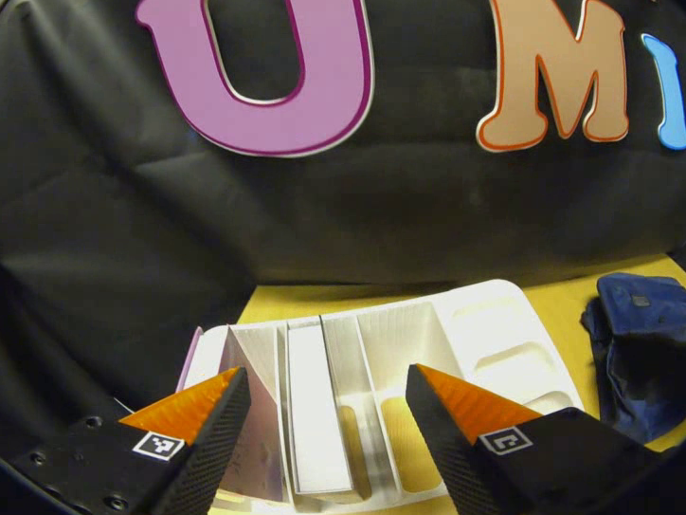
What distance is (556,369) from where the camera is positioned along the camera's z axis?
21.4 cm

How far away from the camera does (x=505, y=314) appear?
27.4cm

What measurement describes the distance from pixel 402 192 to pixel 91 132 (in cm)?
44.6

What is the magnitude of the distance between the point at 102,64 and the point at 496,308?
0.590m

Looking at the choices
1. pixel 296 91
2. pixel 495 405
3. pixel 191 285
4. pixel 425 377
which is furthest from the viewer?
pixel 191 285

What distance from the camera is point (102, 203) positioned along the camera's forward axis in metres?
0.338

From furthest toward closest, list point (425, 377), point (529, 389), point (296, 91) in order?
1. point (296, 91)
2. point (529, 389)
3. point (425, 377)

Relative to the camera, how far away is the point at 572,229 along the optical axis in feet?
1.364

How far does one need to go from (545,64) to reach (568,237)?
335 millimetres

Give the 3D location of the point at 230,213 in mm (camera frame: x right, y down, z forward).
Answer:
(-160, -69, 407)

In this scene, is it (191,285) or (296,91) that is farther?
(191,285)

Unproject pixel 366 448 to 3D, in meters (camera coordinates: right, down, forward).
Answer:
(0.032, 0.260, 0.296)

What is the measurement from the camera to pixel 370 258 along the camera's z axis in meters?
0.457

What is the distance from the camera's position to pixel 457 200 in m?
0.370

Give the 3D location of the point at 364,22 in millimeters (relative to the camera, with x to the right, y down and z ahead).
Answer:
(23, -232, 188)

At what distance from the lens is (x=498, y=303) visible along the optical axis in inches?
11.20

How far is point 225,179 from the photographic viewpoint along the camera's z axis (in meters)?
0.367

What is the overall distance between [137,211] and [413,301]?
40.8cm

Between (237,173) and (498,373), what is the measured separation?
392mm

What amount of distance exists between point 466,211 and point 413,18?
28.3 cm

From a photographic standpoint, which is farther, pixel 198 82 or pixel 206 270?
pixel 206 270

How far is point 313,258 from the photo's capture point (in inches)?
18.25

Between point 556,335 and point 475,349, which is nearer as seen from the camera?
point 475,349
